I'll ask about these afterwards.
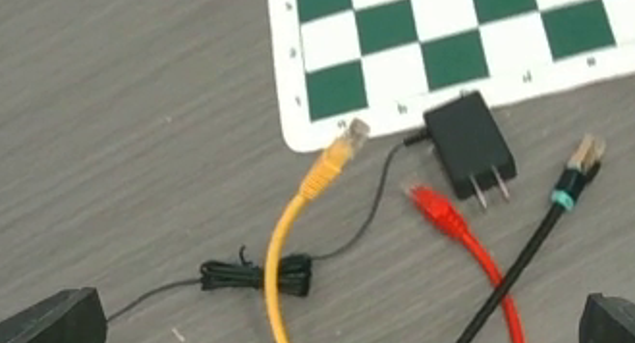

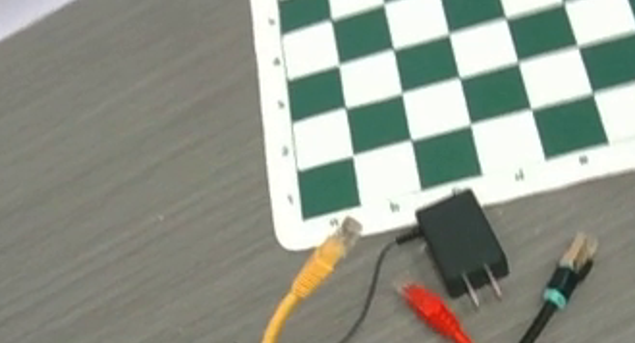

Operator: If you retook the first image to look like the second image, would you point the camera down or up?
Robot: up
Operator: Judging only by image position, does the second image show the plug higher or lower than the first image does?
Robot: lower
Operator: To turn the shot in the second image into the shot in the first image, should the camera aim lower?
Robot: yes
